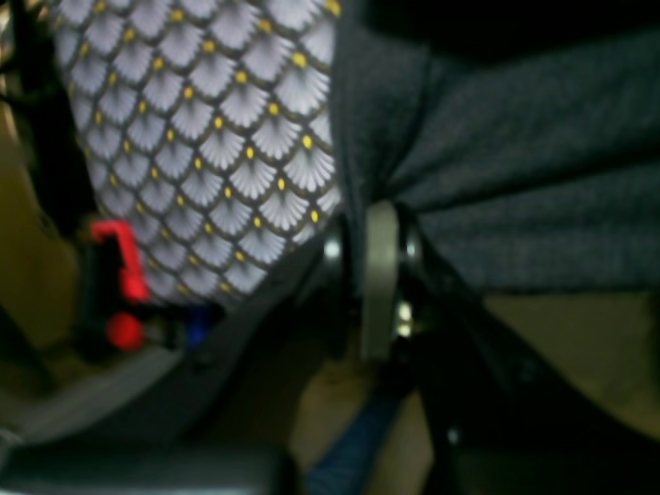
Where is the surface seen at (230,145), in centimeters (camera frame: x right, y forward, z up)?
(-5.7, 22.5, 6.0)

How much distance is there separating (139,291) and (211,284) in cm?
6.8

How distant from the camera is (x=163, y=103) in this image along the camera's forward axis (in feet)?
0.792

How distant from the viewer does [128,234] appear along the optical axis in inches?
11.04

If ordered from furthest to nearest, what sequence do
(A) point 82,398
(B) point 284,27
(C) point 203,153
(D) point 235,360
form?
(A) point 82,398 → (C) point 203,153 → (B) point 284,27 → (D) point 235,360

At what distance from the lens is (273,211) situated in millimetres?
220

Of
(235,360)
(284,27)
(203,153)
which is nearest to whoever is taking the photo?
(235,360)

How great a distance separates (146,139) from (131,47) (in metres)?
0.055

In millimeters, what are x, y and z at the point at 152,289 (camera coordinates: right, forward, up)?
(-129, 286, -31)

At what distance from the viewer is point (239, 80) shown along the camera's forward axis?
21.2 cm

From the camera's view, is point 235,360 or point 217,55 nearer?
point 235,360

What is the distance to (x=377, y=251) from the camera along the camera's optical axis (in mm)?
95

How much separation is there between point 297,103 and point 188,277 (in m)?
0.142

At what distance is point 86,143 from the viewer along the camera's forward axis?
28.3 centimetres

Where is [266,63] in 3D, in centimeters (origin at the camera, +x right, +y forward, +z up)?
(-3.3, 20.2, 9.7)

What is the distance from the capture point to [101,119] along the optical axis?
26.9 cm

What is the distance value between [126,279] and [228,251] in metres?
0.094

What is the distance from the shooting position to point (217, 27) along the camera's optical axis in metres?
0.212

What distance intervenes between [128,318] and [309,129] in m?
0.197

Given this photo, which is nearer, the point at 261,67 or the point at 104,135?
the point at 261,67

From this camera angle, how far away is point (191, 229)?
0.254 meters

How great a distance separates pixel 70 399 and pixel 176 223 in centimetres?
40.6
